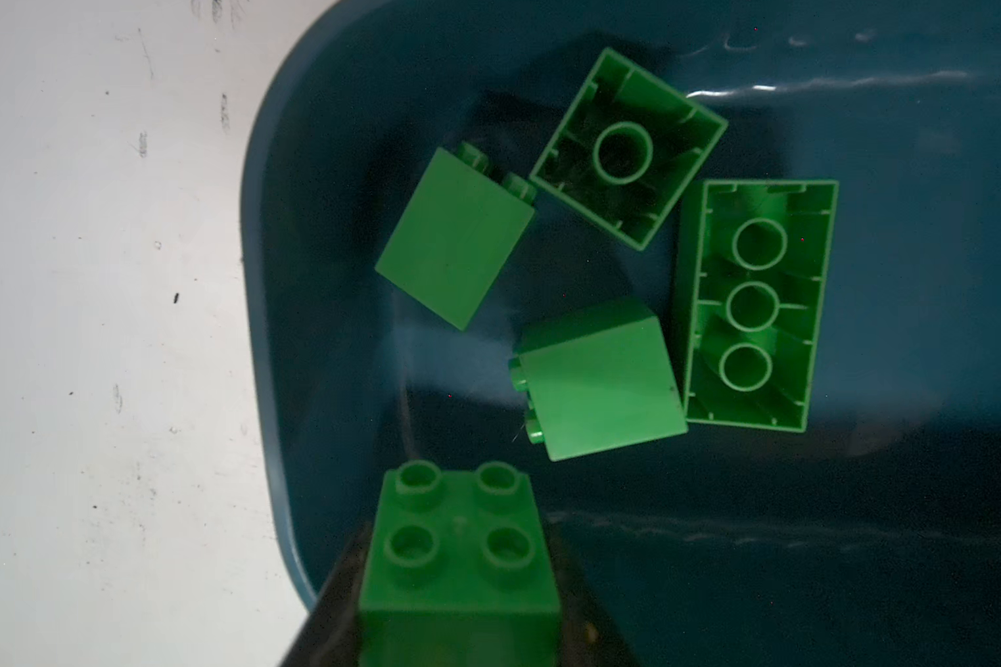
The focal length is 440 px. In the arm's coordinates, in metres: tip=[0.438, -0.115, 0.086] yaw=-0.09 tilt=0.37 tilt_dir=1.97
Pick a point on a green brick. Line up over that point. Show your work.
Green brick: pixel (459, 592)
Spot straight below the gripper: (450, 547)
Offset right in the image ≈ 0.006 m
Offset up in the image ≈ 0.012 m (measured in the arm's xy plane; from this camera angle, the point appears below the landing spot)
Image right, in the arm's axes = (cos(yaw), sin(yaw)) = (cos(-0.09), sin(-0.09)) = (0.996, -0.090)
Image up, in the arm's axes = (-sin(yaw), cos(yaw)) = (0.090, 0.996)
Move = offset right × image right + offset up × image up = 0.006 × (0.996, -0.090) + 0.012 × (0.090, 0.996) = (0.007, 0.011) m
Goal = tip + move = (0.438, -0.115) + (0.007, 0.011) = (0.445, -0.104) m
Distance to move = √(0.007² + 0.011²) = 0.013 m
Lined up to begin with (within 0.02 m)? 0.013 < 0.02, so yes
